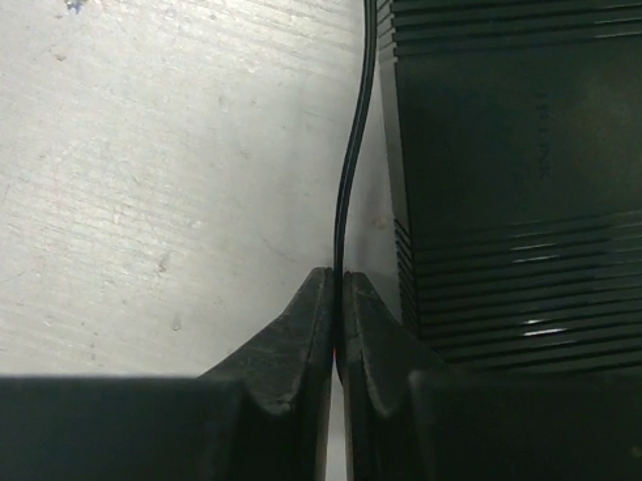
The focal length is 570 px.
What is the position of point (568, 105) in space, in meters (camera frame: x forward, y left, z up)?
(0.119, -0.054, 0.029)

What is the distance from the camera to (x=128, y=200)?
5.89 inches

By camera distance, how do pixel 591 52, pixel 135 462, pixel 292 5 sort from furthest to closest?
1. pixel 292 5
2. pixel 591 52
3. pixel 135 462

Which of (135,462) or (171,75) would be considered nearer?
(135,462)

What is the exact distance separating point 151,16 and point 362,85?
0.055 m

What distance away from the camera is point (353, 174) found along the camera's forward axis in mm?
149

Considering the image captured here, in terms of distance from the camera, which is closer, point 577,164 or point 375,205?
point 577,164

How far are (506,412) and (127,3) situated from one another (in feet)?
0.452

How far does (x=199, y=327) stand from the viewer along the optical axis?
0.159 m

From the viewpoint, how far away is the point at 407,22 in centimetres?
11.4

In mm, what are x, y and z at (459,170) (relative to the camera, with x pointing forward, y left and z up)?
(122, -30, 15)

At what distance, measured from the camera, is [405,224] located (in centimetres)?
12.7

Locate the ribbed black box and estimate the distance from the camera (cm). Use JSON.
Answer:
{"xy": [531, 161], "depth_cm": 12.1}

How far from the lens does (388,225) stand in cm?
15.2

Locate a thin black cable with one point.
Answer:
(371, 30)

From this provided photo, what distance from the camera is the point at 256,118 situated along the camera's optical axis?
5.70 inches

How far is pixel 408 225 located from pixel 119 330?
0.086 m

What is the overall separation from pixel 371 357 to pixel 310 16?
90mm

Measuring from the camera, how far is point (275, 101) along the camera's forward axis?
0.144 metres

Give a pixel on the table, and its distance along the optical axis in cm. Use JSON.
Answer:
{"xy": [60, 96], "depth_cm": 14.3}
